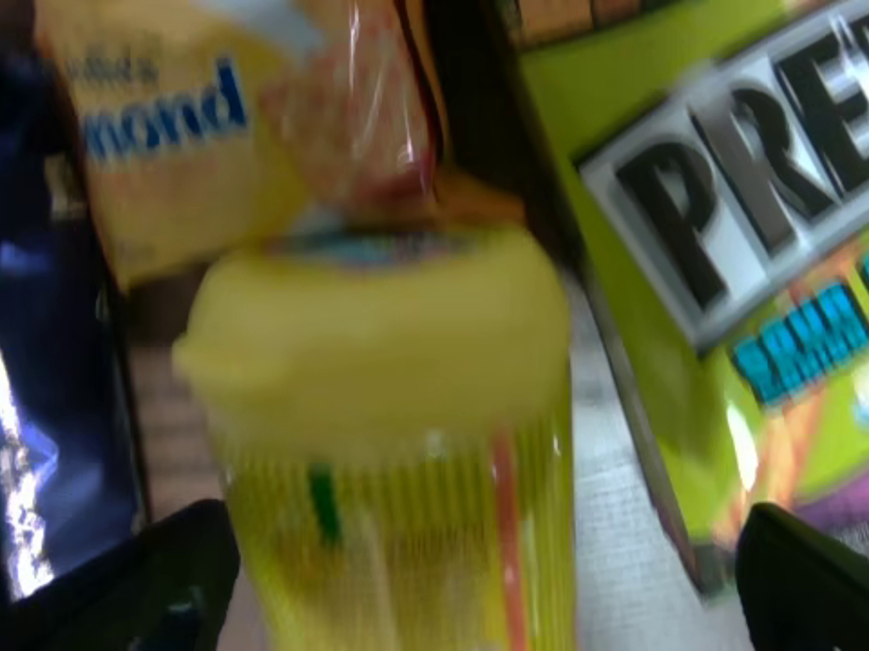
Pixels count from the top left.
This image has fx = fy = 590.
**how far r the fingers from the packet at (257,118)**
About 2.7 in from the packet at (257,118).

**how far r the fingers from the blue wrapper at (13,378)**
About 3.3 in from the blue wrapper at (13,378).

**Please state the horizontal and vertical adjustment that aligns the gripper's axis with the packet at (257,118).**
Move 1.1 in left and 2.5 in up.

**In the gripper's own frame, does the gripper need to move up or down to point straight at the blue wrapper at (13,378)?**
It's up in the gripper's frame.

